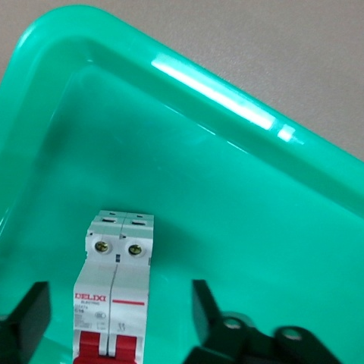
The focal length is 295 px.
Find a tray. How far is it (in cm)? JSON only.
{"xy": [236, 197], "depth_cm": 18.7}
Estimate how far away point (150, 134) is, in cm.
18.1
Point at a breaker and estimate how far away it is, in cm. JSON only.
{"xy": [115, 296], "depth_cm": 13.8}
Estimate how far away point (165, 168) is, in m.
0.186
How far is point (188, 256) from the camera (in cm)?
20.0
